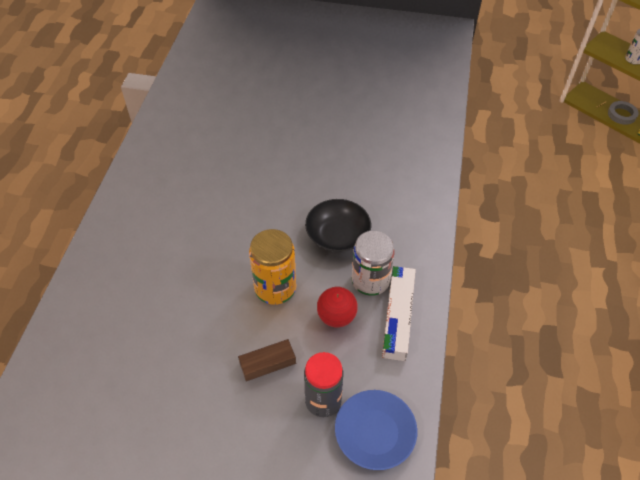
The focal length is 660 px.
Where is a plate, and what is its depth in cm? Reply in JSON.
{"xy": [376, 429], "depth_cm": 121.1}
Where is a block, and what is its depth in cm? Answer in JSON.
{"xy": [267, 360], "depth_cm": 126.3}
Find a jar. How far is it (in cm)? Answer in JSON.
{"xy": [372, 263], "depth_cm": 129.1}
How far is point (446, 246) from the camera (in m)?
1.46
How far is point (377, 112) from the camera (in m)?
1.72
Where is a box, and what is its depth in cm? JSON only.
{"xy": [399, 314], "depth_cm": 131.7}
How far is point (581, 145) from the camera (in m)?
2.62
